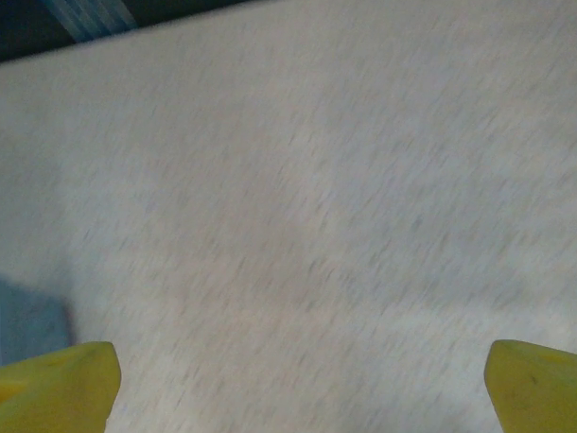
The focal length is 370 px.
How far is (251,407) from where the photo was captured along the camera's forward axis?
0.254 m

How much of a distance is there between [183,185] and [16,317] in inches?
6.96

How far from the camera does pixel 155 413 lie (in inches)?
10.77

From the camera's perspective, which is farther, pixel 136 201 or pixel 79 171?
pixel 79 171

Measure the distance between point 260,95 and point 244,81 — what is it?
0.037 metres

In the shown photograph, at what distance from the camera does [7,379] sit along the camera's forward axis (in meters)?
0.073

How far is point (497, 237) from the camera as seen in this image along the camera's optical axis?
0.256m

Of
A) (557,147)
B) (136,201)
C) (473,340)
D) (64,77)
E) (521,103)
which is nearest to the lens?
(473,340)

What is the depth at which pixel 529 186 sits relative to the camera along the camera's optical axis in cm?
26.6

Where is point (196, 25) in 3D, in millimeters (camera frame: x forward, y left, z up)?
(527, 130, 271)

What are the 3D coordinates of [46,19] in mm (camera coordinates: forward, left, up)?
(603, 389, 318)

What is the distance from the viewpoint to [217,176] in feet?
1.215

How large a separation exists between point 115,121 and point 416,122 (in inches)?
14.44

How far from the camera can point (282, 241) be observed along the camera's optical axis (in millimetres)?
311

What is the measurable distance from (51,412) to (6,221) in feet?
1.567

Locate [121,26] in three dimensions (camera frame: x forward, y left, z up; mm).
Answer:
(593, 265, 302)

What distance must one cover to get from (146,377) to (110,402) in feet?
0.739

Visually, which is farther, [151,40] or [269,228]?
[151,40]

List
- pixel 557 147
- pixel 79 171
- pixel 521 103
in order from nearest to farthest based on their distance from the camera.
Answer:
pixel 557 147, pixel 521 103, pixel 79 171

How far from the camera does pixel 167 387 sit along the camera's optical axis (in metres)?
0.281

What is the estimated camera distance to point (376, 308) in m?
0.259

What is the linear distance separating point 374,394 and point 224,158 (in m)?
0.257

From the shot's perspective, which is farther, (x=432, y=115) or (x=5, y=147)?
(x=5, y=147)
